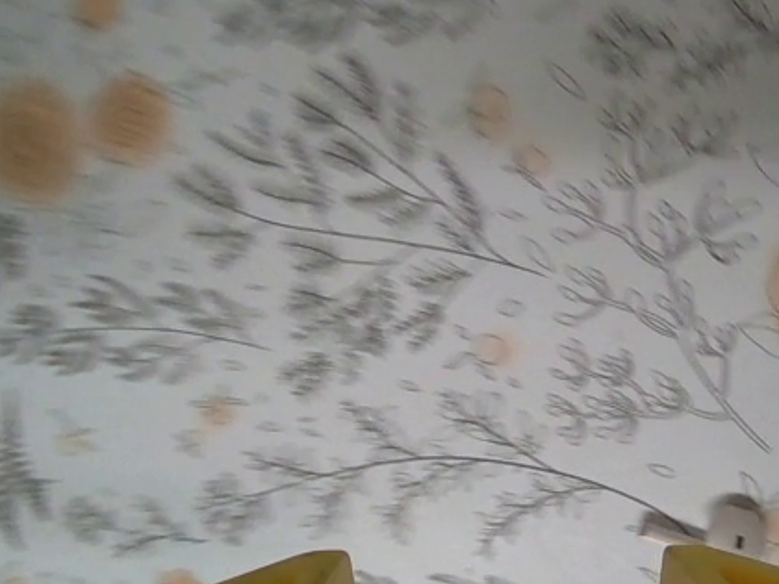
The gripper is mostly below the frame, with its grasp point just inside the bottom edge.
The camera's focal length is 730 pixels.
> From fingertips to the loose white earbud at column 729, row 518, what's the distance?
about 12.5 cm
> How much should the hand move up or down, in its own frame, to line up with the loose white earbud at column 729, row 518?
down 6.5 cm
